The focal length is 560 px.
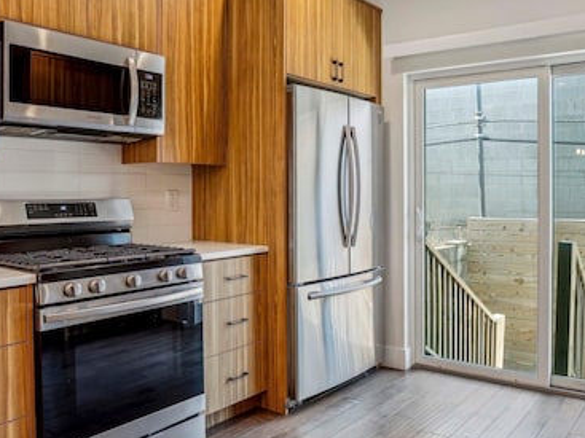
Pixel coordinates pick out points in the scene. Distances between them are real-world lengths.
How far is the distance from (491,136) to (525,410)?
5.32 feet

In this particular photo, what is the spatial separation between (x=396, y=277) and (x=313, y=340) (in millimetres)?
896

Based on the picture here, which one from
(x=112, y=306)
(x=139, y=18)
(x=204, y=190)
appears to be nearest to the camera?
(x=112, y=306)

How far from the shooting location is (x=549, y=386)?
3.16 m

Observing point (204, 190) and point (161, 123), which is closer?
point (161, 123)

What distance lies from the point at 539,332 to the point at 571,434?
2.45ft

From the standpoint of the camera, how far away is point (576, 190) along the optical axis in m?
3.06

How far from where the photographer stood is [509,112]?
3278mm

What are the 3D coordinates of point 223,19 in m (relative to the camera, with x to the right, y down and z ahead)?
(-0.37, -1.12, 3.17)

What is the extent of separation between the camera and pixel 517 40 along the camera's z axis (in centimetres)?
305

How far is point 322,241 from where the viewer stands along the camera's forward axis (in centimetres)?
315

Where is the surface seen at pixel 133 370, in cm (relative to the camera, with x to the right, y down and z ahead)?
(-65, 63, 244)

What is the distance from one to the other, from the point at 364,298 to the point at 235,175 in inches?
43.3

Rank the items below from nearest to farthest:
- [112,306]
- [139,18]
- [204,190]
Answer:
[112,306], [139,18], [204,190]

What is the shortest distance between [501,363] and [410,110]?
1.75 metres

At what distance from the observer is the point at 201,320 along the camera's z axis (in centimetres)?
273

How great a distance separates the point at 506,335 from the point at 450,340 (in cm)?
39

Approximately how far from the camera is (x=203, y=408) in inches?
107

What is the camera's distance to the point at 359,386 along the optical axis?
3401 millimetres

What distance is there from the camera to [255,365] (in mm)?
3036

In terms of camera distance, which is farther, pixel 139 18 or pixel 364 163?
pixel 364 163

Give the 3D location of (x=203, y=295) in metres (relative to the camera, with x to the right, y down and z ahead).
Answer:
(-0.42, 0.36, 2.75)

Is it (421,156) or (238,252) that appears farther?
(421,156)
